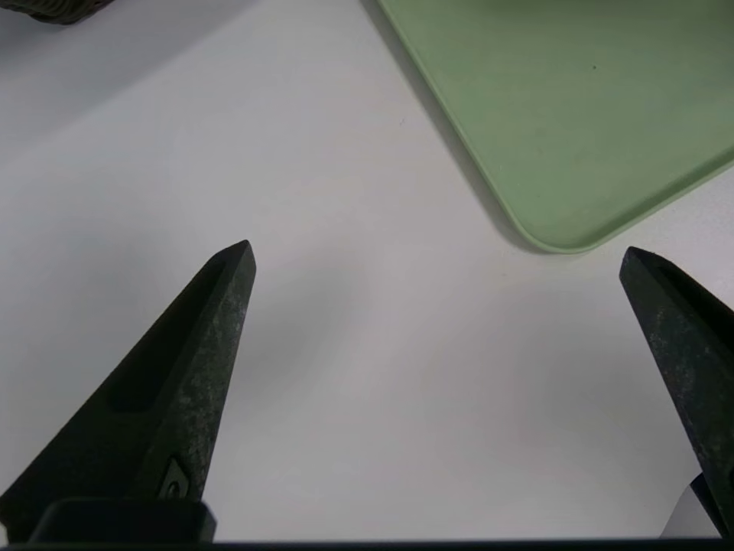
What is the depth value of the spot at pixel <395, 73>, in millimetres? Maybe 286 mm.
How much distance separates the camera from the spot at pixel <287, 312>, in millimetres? Roughly 290 mm from the viewpoint.
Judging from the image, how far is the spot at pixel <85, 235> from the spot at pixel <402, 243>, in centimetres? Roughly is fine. Straight line: 19 cm.
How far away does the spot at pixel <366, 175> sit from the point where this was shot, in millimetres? 287 mm, roughly.
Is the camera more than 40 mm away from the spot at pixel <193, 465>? Yes
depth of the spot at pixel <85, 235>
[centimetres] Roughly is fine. It's roughly 30 cm from the lens.
